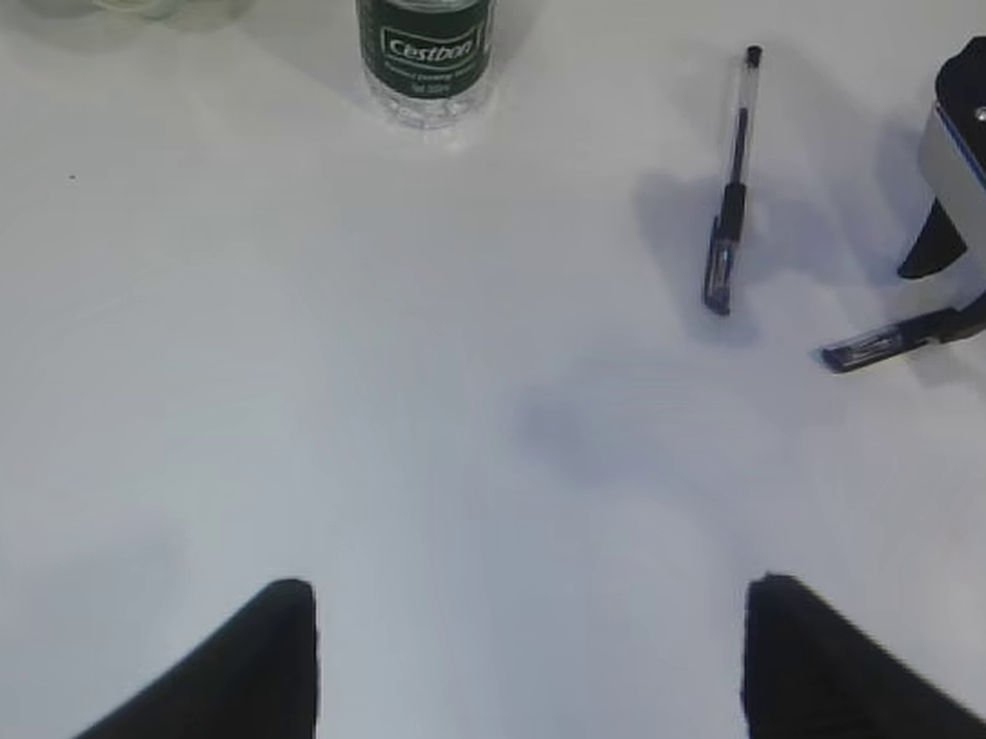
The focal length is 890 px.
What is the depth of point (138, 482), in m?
0.362
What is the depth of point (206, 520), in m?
0.359
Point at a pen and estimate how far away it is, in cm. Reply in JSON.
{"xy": [729, 222], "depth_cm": 41.7}
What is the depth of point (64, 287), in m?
0.385
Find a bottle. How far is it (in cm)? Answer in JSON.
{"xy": [423, 46], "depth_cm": 37.2}
